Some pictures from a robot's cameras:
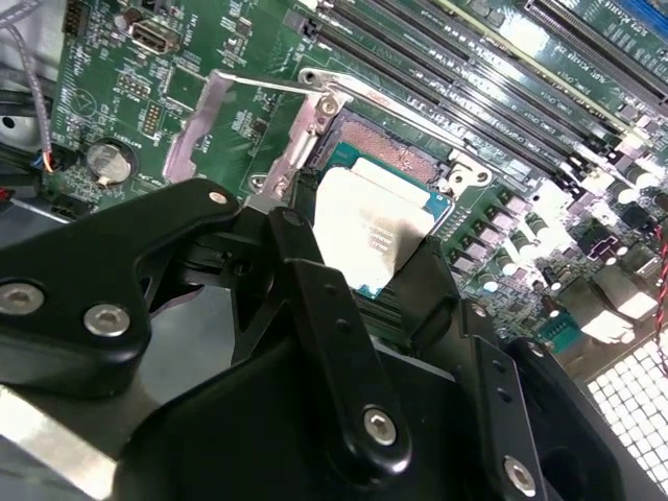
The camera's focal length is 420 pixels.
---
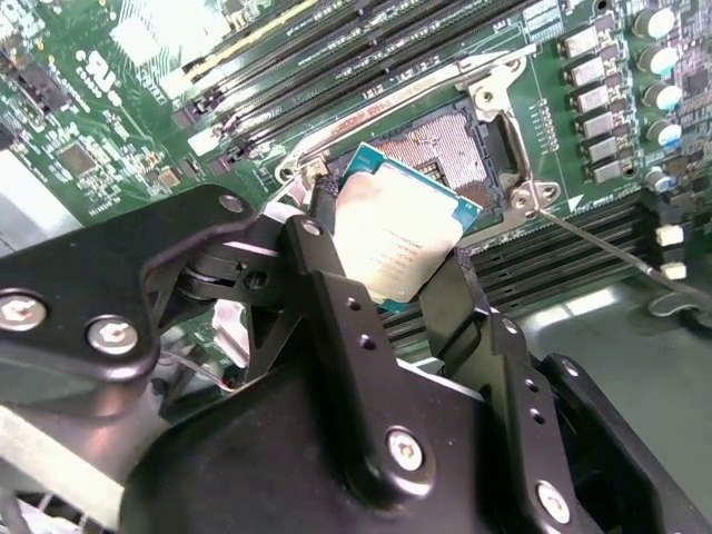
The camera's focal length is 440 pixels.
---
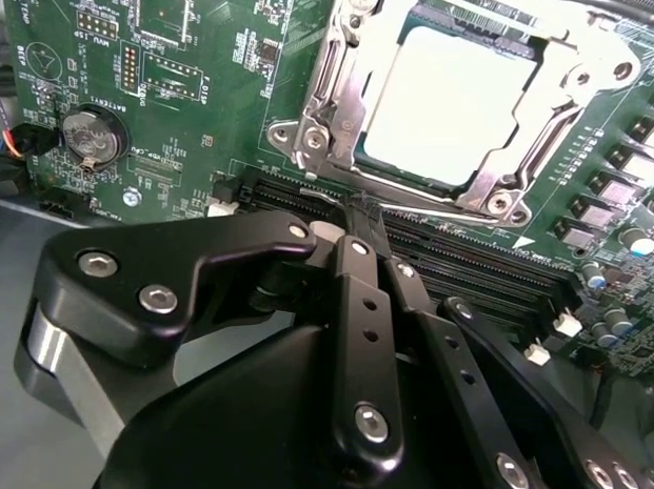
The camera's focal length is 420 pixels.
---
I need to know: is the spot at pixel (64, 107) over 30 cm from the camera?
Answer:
no
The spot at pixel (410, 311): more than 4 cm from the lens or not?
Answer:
yes
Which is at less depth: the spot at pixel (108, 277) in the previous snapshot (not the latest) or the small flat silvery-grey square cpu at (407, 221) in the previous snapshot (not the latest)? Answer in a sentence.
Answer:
That would be the spot at pixel (108, 277) in the previous snapshot (not the latest).
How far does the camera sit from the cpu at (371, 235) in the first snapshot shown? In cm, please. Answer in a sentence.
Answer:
That's 15 cm.
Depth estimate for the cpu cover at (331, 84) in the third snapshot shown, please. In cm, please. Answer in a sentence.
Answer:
The cpu cover at (331, 84) in the third snapshot shown sits about 13 cm away.
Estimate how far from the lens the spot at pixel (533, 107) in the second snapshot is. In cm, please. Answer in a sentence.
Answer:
It's roughly 16 cm from the lens.
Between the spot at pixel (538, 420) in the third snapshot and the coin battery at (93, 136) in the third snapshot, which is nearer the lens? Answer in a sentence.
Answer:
The nearer one is the spot at pixel (538, 420) in the third snapshot.
